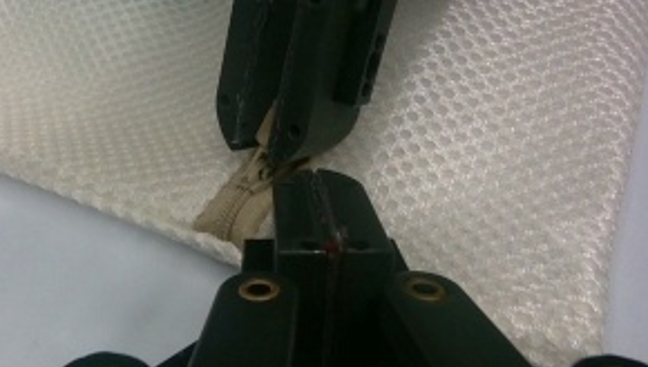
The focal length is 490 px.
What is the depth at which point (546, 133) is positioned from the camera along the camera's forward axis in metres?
0.13

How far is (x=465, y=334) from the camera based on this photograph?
0.06m

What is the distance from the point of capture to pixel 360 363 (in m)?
0.08

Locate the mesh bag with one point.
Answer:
(18, 63)

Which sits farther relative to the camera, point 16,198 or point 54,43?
point 54,43

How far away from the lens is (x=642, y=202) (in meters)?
0.12

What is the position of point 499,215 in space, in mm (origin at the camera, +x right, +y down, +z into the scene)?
(39, 7, 114)

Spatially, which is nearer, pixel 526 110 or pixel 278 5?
pixel 278 5

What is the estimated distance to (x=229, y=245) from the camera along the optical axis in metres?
0.10

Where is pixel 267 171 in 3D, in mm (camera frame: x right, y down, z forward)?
(-13, -3, 108)

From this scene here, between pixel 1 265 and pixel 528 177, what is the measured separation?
0.456 feet

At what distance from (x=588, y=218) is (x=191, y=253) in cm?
9.4

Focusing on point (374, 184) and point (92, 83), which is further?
point (92, 83)

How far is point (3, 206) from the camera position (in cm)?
13.3

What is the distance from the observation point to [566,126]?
0.13 m

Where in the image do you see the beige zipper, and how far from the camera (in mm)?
[235, 202], 105 mm

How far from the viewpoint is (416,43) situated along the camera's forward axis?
0.14 metres

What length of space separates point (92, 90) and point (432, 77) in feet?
0.35

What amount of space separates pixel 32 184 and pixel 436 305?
0.12 m
